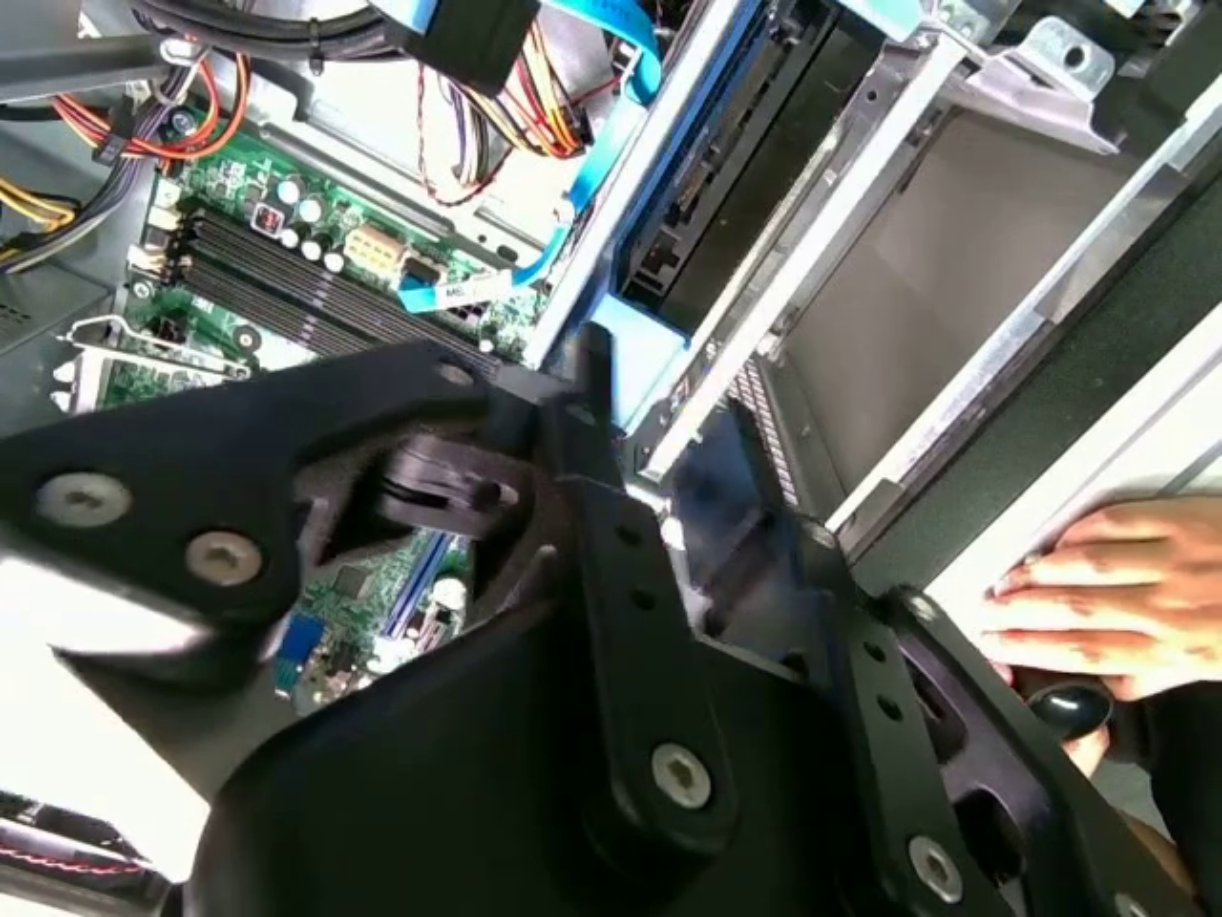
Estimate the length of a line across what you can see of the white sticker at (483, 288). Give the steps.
Actual size ≈ 2.6 cm
Edge pixels: (438, 298), (511, 283)
Size in pixels = √((511 - 438)² + (298 - 283)²) = 75 px
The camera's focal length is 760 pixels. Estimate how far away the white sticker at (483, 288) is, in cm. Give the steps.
Depth = focal length × actual size / size in pixels = 760 × 2.6 / 75 = 26.3 cm
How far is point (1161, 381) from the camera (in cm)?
33.5
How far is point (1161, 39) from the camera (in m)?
0.125
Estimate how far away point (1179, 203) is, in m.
0.133
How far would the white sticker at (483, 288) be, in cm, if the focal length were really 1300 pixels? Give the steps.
Depth = focal length × actual size / size in pixels = 1300 × 2.6 / 75 = 45.1 cm
